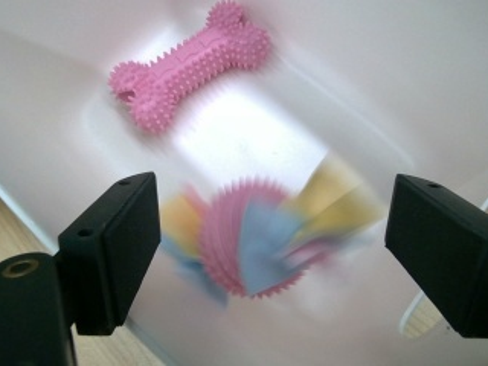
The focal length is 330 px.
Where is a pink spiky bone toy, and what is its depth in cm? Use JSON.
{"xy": [186, 63], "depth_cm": 23.3}
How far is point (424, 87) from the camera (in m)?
0.195
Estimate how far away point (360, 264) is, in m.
0.229
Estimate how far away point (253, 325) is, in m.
0.214
